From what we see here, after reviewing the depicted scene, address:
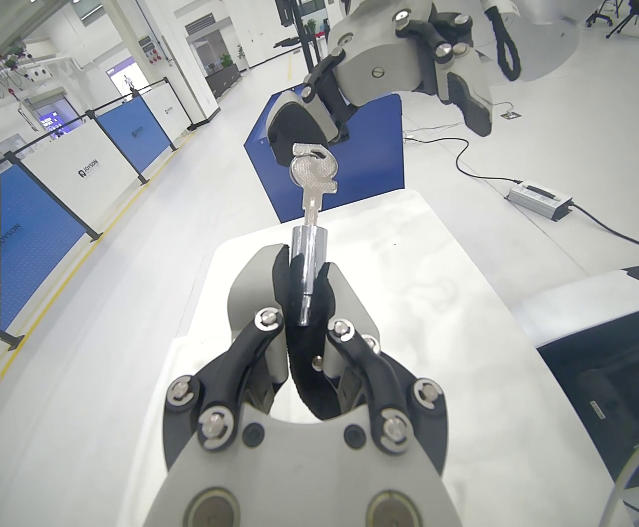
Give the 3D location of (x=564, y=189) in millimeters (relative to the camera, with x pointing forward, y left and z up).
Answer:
(1202, -1424, 432)

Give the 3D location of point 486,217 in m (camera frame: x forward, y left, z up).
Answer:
(1.242, -0.970, 0.268)

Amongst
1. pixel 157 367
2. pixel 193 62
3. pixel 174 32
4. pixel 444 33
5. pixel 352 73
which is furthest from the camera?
pixel 193 62

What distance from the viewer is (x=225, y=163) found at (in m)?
3.130

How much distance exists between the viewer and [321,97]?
17.6 cm

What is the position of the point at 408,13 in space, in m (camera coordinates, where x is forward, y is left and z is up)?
(0.135, -0.064, 0.158)

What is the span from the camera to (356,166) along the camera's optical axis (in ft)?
2.146

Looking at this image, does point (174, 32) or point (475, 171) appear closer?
point (475, 171)

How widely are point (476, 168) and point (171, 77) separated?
5.925 meters

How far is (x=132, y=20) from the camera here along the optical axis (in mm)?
3606

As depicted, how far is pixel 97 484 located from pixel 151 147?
15.573 feet

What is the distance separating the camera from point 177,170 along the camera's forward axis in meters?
3.668

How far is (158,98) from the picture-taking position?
4.410 m

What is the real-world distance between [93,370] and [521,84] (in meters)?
4.403

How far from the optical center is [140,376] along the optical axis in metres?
1.247

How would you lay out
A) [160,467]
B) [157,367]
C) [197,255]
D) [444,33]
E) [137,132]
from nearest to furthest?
[444,33], [160,467], [157,367], [197,255], [137,132]

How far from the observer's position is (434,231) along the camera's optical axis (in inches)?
19.81

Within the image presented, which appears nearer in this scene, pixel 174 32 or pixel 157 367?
pixel 157 367

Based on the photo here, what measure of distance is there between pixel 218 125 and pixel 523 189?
5557 millimetres

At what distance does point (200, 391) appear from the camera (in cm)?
6.9

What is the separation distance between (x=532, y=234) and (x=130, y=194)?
184.66 inches

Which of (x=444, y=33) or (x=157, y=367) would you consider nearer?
(x=444, y=33)

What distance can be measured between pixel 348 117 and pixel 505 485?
0.401 m
